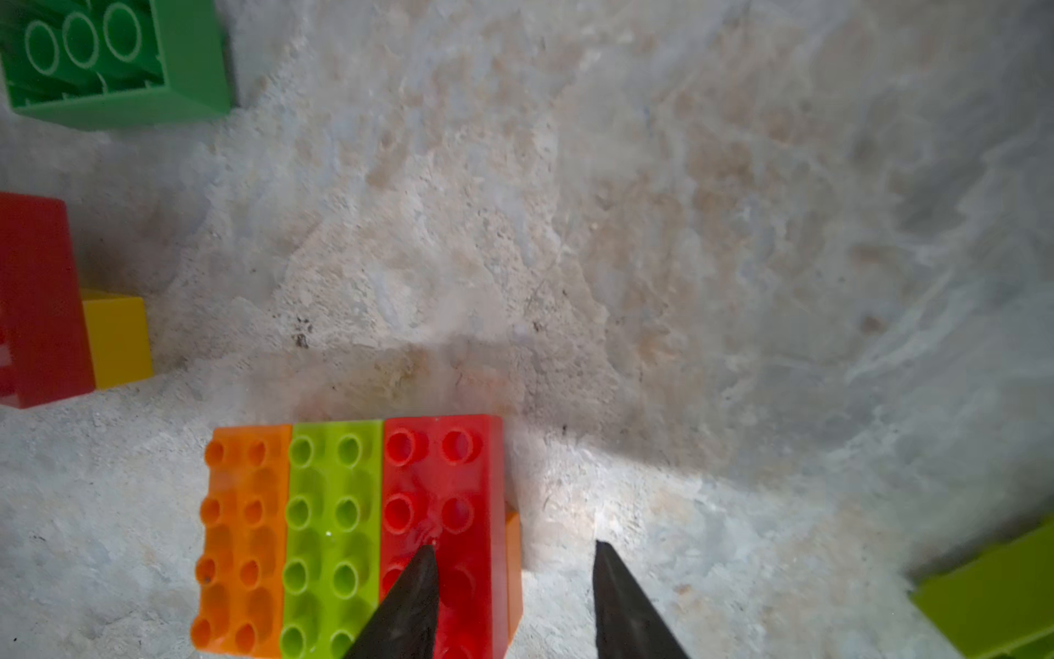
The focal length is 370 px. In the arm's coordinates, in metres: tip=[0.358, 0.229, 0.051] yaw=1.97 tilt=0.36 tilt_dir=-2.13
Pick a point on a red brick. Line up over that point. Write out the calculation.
Red brick: at (443, 491)
Going straight down, the gripper lands at: (536, 482)
Gap right in the picture ~ -0.021 m
Gap up in the picture ~ 0.013 m, after correcting for the viewing angle (in raw pixels, the point is below the landing spot)
Picture right, in the arm's axes = (cos(yaw), sin(yaw)) = (cos(1.97), sin(1.97)) = (-0.389, 0.921)
Picture up, in the arm's axes = (-sin(yaw), cos(yaw)) = (-0.921, -0.389)
Move = gap right * picture right + gap up * picture up = -0.021 * (-0.389, 0.921) + 0.013 * (-0.921, -0.389) = (-0.004, -0.024) m
Goal = tip + move = (0.358, 0.229) + (-0.004, -0.024) = (0.354, 0.205) m
Distance to move = sqrt((-0.004)**2 + (-0.024)**2) = 0.024 m
Lined up to begin with (within 0.02 m)? 0.024 >= 0.02, so no
